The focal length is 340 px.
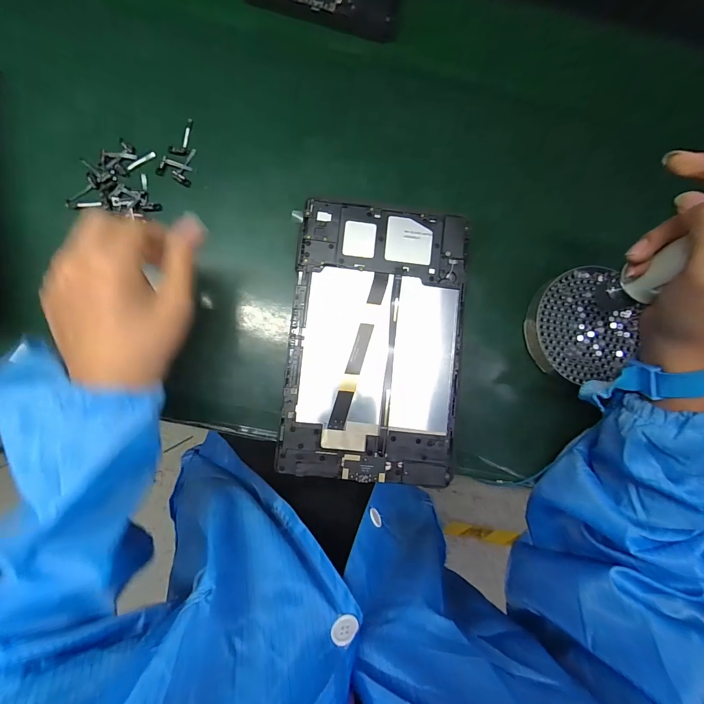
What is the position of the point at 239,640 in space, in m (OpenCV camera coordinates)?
(-0.074, 0.189, 0.224)

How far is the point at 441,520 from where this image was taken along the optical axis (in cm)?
105.6

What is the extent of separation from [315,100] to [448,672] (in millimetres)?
476

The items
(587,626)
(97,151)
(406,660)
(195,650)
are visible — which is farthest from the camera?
(97,151)

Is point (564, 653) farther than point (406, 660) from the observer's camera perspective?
Yes

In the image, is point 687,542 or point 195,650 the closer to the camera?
point 195,650

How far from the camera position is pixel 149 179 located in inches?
12.70

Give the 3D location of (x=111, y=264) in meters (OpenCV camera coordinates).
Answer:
(-0.146, -0.053, 0.207)

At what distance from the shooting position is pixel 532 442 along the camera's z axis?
34.0 cm

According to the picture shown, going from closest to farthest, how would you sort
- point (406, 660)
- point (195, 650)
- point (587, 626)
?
point (195, 650) < point (406, 660) < point (587, 626)

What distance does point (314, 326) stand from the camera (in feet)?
0.98

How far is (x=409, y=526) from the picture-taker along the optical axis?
41.5 cm

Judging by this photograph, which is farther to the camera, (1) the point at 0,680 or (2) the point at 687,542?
(2) the point at 687,542

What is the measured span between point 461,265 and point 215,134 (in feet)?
0.88

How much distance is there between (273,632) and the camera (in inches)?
9.12

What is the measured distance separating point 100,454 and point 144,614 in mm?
167

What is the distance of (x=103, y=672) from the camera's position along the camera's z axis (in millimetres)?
222

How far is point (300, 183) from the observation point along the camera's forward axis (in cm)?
33.4

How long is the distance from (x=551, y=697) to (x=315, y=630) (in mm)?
162

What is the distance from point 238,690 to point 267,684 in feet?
0.06

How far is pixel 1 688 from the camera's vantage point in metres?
0.21

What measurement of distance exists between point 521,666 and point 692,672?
0.11m

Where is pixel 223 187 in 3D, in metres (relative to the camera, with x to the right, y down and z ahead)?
(-0.124, -0.159, 0.329)
